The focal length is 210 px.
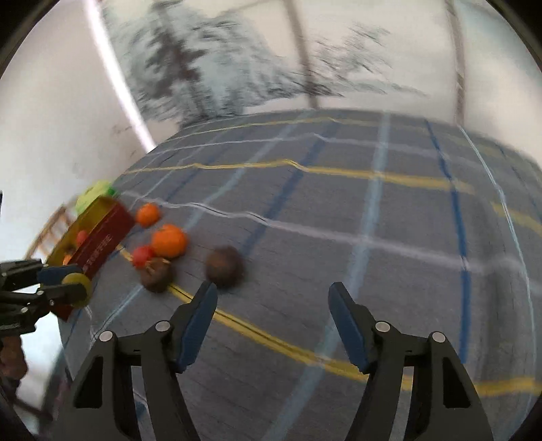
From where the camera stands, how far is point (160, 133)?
3.194 ft

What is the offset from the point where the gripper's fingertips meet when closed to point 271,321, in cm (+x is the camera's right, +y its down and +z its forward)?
(-0.1, 3.1, 1.5)

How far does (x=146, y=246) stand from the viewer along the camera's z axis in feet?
0.68

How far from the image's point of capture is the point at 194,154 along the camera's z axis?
1.492ft

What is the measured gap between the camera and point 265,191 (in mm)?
262

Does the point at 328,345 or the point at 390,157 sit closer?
the point at 328,345

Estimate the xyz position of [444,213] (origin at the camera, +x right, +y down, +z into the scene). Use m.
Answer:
(0.187, -0.018, 0.168)

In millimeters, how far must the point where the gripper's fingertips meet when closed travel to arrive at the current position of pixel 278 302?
32

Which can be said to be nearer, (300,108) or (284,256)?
(284,256)

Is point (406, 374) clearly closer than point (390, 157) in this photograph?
Yes

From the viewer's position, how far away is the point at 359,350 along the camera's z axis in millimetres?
65

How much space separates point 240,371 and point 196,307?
0.07m

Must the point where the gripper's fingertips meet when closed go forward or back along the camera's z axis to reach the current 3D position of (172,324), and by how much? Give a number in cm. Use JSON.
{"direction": "back", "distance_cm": 5.6}

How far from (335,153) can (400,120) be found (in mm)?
249

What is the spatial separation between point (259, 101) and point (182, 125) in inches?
17.80

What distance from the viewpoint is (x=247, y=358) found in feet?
0.42

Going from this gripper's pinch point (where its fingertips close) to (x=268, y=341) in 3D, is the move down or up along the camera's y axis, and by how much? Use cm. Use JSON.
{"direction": "down", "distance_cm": 4.3}

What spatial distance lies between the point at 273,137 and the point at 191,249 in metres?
0.29

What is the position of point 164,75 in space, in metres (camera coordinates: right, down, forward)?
(-0.491, -0.710, 0.672)

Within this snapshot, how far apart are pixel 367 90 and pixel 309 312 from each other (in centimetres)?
64.6

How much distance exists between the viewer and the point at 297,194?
24.3 centimetres

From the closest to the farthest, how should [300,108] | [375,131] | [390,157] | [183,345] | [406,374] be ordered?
[183,345] → [406,374] → [390,157] → [375,131] → [300,108]

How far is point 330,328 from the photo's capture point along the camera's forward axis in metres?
0.13

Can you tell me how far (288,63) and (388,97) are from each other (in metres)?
0.34

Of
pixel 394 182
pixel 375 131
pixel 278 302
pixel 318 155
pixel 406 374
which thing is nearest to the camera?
pixel 406 374

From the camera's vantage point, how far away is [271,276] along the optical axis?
0.567 feet

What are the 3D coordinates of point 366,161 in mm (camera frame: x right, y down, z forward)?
(135, -97, 264)
